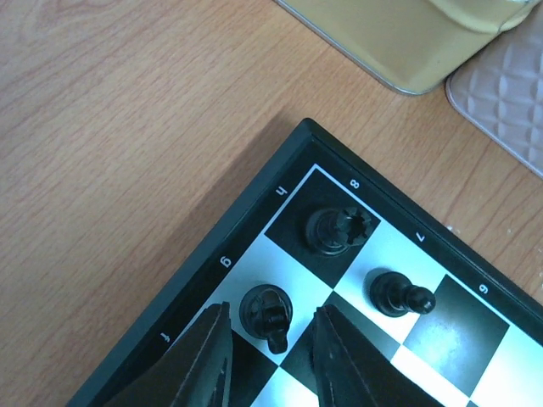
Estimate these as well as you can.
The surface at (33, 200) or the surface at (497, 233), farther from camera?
surface at (497, 233)
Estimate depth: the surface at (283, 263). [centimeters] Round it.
12
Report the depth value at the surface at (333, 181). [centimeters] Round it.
12
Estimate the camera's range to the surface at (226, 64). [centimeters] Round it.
14
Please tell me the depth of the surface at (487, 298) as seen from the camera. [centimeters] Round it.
12
